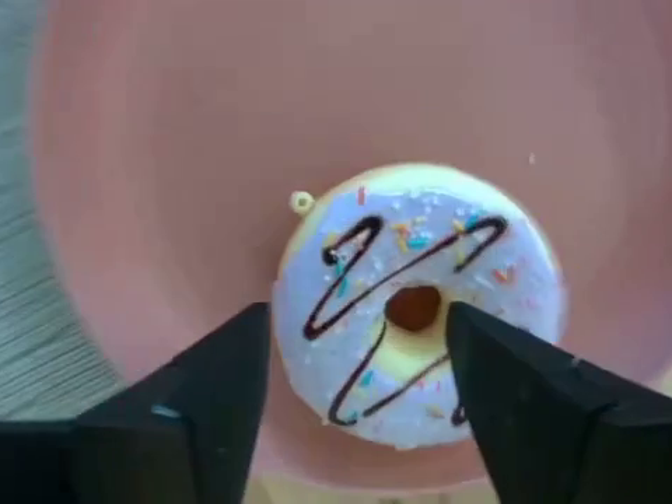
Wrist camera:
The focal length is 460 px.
The forward offset of the pale donut seen at (419, 315) from the gripper's fingertips along the gripper's pointing direction is 27 millimeters.
Relative to the end effector, the pale donut seen at (419, 315) falls on the right.
